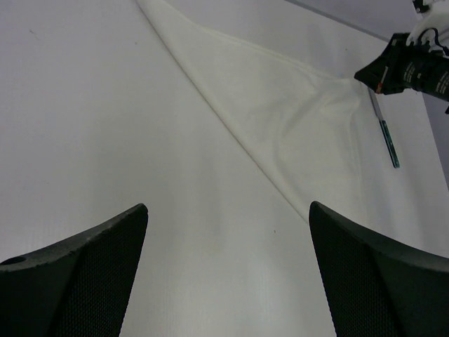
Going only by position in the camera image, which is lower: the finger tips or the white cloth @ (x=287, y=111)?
the finger tips

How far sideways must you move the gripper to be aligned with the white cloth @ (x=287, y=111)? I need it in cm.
11.3 cm right

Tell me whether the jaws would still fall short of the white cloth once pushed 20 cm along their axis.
yes

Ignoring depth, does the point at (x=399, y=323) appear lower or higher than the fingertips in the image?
lower

